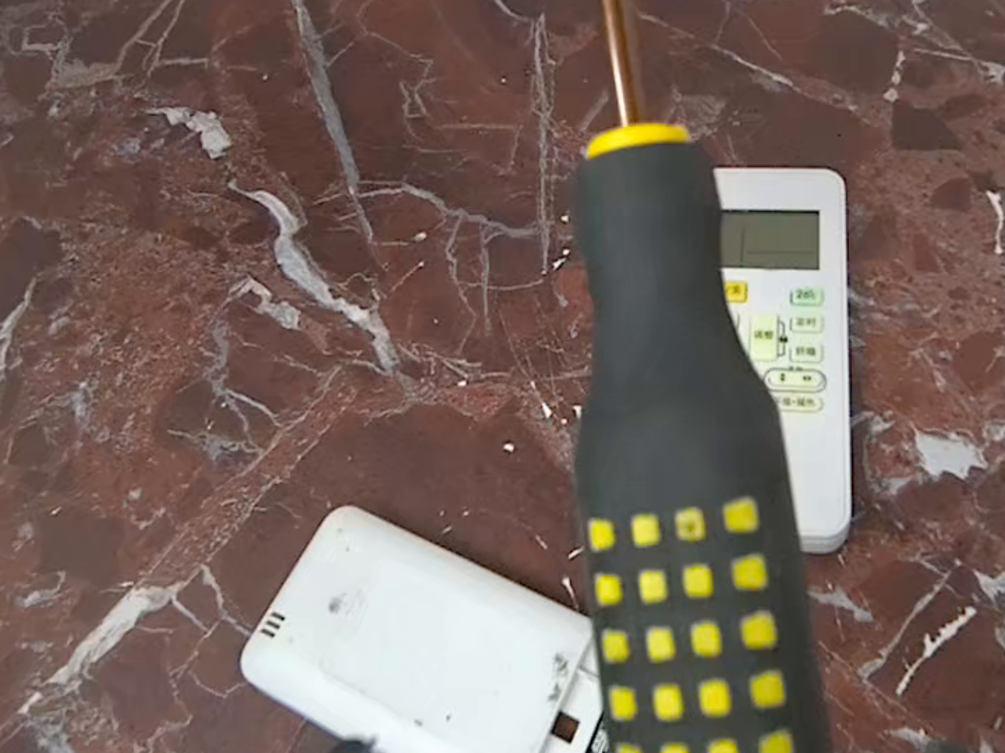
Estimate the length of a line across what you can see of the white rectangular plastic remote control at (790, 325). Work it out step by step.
Real size ≈ 13.2 cm
Edge pixels: (779, 167), (806, 551)
Size in pixels = sqrt((806 - 779)^2 + (551 - 167)^2) = 385 px
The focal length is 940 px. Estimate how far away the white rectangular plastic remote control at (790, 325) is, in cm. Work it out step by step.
Distance = focal length * real size / size in pixels = 940 * 13.2 / 385 = 32.2 cm
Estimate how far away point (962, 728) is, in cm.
25.4
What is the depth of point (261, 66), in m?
0.45
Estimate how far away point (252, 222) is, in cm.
39.4
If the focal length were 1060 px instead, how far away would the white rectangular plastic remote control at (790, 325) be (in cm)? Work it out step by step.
Distance = focal length * real size / size in pixels = 1060 * 13.2 / 385 = 36.3 cm
